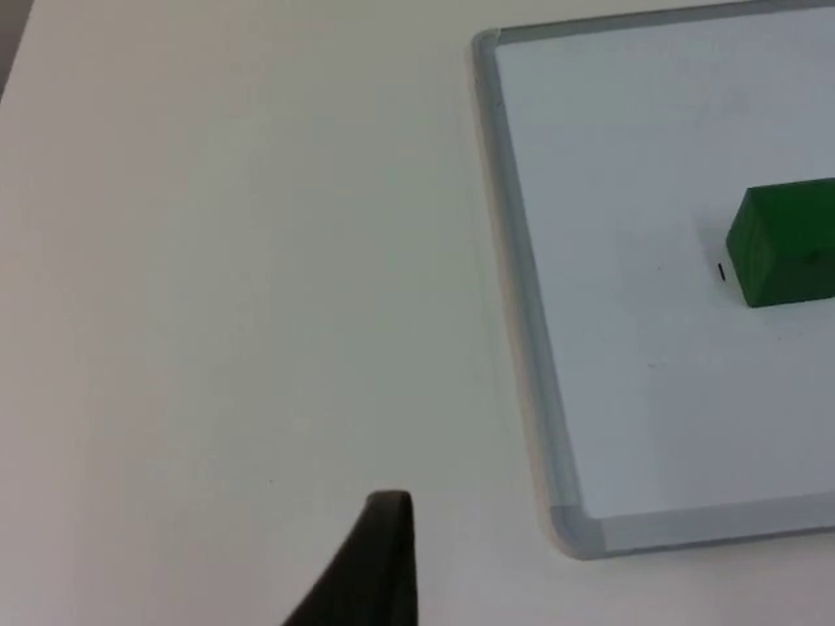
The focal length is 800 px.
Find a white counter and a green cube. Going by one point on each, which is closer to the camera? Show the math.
White counter: pixel (235, 262), depth ≈ 49.5 cm
Green cube: pixel (786, 243), depth ≈ 41.3 cm
Comparison: 41.3 < 49.5
Closer to the camera: green cube
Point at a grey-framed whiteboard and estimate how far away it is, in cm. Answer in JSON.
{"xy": [522, 326], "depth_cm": 45.9}
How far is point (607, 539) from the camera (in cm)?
39.1
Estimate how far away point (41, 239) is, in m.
0.51
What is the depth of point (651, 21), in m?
0.59
